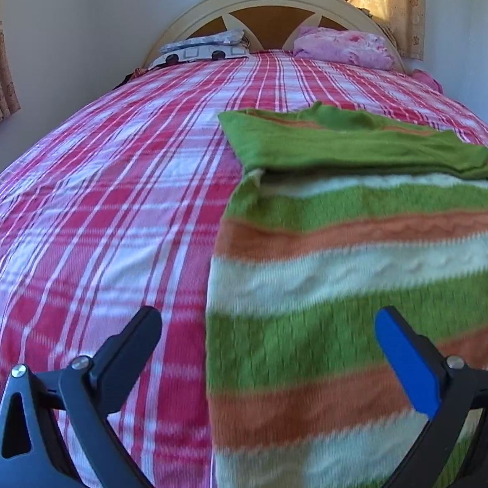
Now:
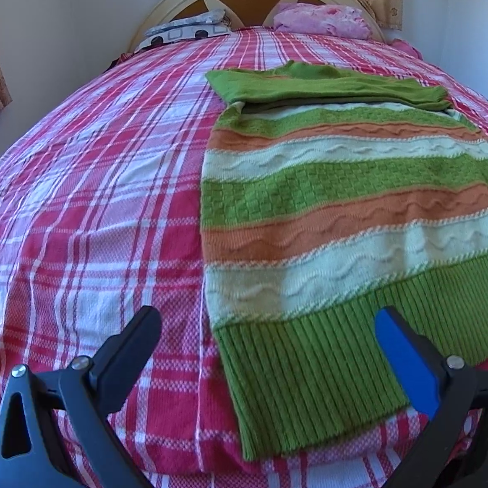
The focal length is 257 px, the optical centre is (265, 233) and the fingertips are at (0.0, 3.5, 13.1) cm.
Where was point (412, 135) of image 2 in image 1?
[467, 233]
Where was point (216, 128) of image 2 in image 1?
[228, 216]
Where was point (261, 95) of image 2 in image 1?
[286, 161]
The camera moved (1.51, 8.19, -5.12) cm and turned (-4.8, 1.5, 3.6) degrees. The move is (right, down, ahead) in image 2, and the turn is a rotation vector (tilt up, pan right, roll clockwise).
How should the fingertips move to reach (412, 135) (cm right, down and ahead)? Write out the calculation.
In image 1: (467, 233)
Lens distortion: too large to triangulate
Depth by eye ≈ 23.7 cm
Right of the camera ≈ 16.4 cm
Down from the camera ≈ -10.9 cm
Offset = (right, down, depth) − fingertips = (16.4, -10.9, 23.7) − (0.0, 3.5, 13.1) = (16.4, -14.4, 10.6) cm
Between the fingers? no
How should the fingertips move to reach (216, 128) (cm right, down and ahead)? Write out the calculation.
In image 1: (228, 216)
Lens distortion: too large to triangulate
Depth by eye ≈ 24.5 cm
Right of the camera ≈ -5.0 cm
Down from the camera ≈ -10.9 cm
Offset = (right, down, depth) − fingertips = (-5.0, -10.9, 24.5) − (0.0, 3.5, 13.1) = (-5.0, -14.4, 11.4) cm
Between the fingers? no
